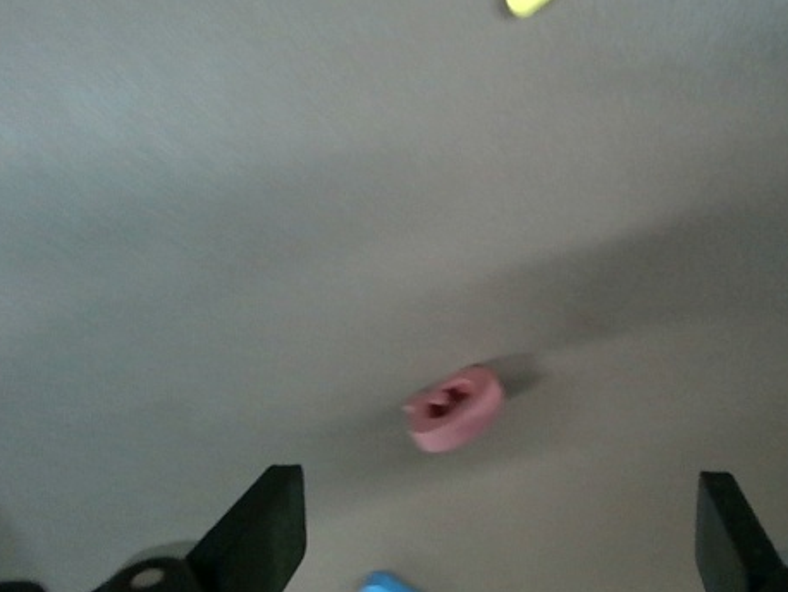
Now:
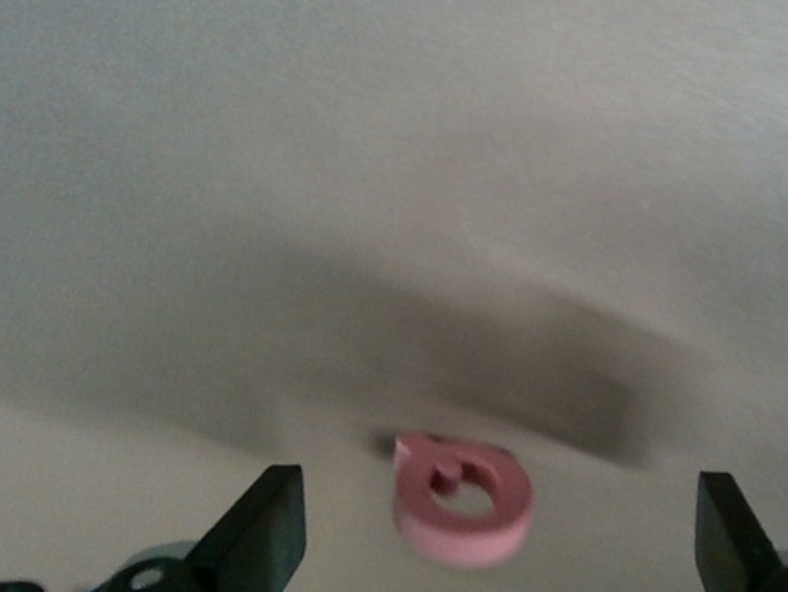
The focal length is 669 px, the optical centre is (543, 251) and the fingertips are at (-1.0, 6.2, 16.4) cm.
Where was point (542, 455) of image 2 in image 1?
[502, 352]
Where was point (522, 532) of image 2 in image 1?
[493, 398]
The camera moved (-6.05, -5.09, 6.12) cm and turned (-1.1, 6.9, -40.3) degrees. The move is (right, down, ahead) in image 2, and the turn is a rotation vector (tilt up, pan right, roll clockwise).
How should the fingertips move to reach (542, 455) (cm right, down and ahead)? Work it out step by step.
In image 1: (502, 352)
Lens distortion: small
Corrected for the turn = (502, 352) rotated by (1.1, -6.9, 40.3) degrees = (374, 263)
Shift in y = 263 - 455 = -192 px
Pixels from centre = 263 - 251 = 12 px
Depth = (focal length * move down - pixels from centre * move ahead) / shift = (669 * (-5.09) - 12 * 6.12) / (-192) = (-3405.21 - 73.44) / (-192) = -3478.65 / (-192) = 18.1 cm
Right of the camera = (x - centre x) * depth / focal length = (542 - 543) * 18.1 / 669 = 0.0 cm
Down from the camera = (y - centre y) * depth / focal length = (455 - 251) * 18.1 / 669 = 5.5 cm
From the fingertips = (right, down, depth) - fingertips = (0.0, 5.5, 18.1) - (-1.0, 6.2, 16.4) = (1.0, -0.7, 1.7) cm
Between the fingers? no
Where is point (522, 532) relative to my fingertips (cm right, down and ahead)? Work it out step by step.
In image 1: (493, 398)
Lens distortion: small
Corrected for the turn = (493, 398) rotated by (1.1, -6.9, 40.3) degrees = (336, 293)
Shift in y = 293 - 532 = -239 px
Pixels from centre = 293 - 251 = 42 px
Depth = (focal length * move down - pixels from centre * move ahead) / shift = (669 * (-5.09) - 42 * 6.12) / (-239) = (-3405.21 - 257.04) / (-239) = -3662.25 / (-239) = 15.3 cm
Right of the camera = (x - centre x) * depth / focal length = (522 - 543) * 15.3 / 669 = -0.5 cm
Down from the camera = (y - centre y) * depth / focal length = (532 - 251) * 15.3 / 669 = 6.4 cm
From the fingertips = (right, down, depth) - fingertips = (-0.5, 6.4, 15.3) - (-1.0, 6.2, 16.4) = (0.5, 0.2, -1.1) cm
Between the fingers? yes
